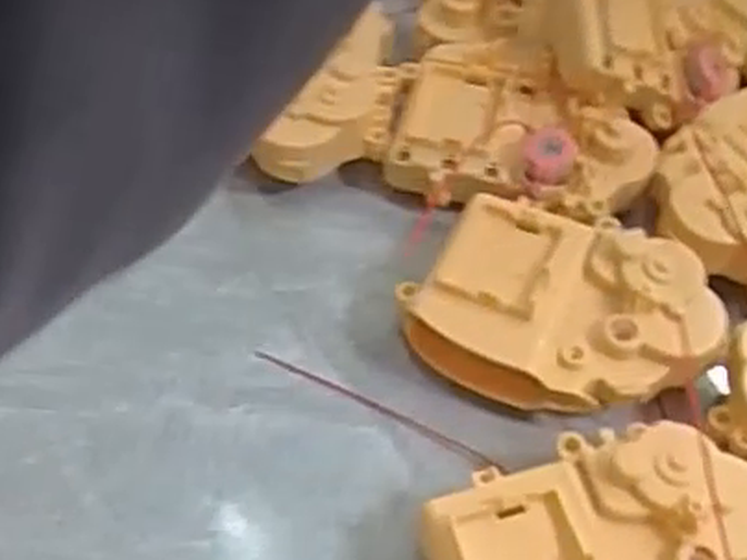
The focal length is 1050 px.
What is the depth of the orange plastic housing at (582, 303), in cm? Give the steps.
Edge pixels: (401, 284), (714, 362)
Physical size ≈ 11.0 cm
Size in the image = √((714 - 401)² + (362 - 284)²) = 323 px
Depth = focal length · physical size / size in the image = 1050 · 11.0 / 323 = 35.8 cm
